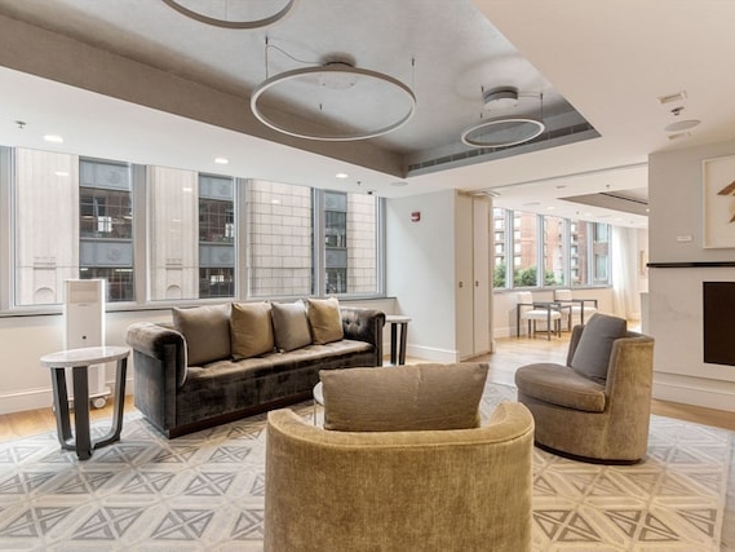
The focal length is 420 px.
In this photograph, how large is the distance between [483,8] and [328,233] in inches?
173

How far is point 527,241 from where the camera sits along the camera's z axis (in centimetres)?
892

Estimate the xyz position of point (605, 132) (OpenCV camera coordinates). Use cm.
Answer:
(193, -117, 345)

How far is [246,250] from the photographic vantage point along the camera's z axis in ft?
17.0

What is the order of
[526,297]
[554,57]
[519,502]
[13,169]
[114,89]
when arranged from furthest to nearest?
[526,297], [13,169], [114,89], [554,57], [519,502]

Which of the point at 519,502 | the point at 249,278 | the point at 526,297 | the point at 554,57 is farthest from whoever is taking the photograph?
the point at 526,297

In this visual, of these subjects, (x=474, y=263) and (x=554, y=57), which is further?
(x=474, y=263)

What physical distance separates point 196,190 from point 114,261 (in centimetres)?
120

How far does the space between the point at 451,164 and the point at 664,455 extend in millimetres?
3195

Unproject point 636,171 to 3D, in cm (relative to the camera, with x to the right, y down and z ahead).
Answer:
(312, -122, 495)

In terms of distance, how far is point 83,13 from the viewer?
7.62 ft

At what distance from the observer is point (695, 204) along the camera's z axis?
155 inches

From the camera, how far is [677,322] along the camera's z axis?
403 cm

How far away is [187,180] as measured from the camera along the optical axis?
188 inches

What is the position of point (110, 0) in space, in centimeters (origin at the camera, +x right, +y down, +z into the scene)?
(-139, -148, 221)

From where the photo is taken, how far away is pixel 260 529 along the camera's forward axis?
1.97 meters

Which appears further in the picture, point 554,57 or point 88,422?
point 88,422

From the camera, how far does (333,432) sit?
112 cm

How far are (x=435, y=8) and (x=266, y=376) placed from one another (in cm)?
288

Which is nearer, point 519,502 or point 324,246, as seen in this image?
point 519,502

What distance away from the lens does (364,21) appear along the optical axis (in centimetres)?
242

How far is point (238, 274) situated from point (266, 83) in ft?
10.1

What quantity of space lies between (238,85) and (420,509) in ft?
10.5
